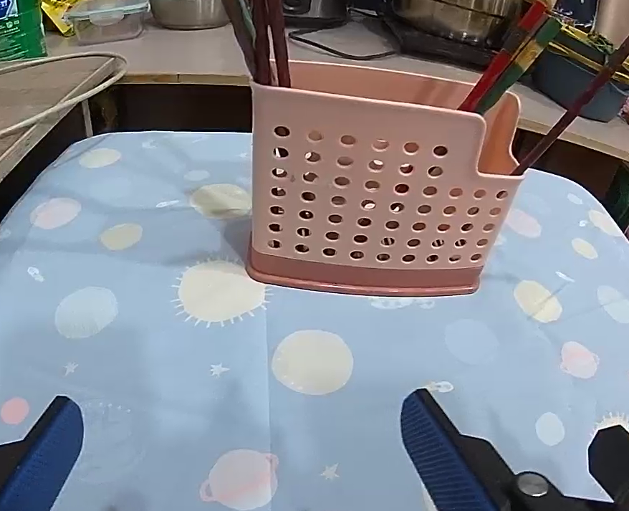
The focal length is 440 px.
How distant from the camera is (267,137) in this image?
0.248 meters

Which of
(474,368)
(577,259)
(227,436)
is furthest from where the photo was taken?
(577,259)

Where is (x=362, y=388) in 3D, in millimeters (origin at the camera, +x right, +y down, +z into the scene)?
(31, 80, 259)

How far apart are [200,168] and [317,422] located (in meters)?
0.283

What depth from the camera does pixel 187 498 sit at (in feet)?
0.633

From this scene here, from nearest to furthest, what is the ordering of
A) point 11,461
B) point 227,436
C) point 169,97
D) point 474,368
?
point 11,461 < point 227,436 < point 474,368 < point 169,97

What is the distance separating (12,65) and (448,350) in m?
0.655

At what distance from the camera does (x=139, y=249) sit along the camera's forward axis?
324 millimetres

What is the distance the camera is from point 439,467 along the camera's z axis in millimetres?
88

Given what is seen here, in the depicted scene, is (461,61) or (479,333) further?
(461,61)

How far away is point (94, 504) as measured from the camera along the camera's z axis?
179mm

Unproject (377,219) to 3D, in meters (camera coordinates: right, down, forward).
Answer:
(0.041, -0.023, 0.281)

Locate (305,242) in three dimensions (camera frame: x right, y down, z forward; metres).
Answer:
(-0.006, -0.009, 0.297)

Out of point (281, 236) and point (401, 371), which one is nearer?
point (401, 371)

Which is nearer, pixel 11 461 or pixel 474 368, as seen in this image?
pixel 11 461

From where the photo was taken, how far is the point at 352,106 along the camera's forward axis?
0.229m

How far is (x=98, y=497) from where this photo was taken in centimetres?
18.2

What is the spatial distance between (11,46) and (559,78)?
937mm

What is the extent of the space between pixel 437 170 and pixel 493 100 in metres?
0.057

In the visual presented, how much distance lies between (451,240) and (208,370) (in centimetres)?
18.4

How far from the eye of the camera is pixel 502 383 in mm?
273

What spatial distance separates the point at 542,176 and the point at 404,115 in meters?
0.381

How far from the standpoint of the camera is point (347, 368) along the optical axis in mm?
268
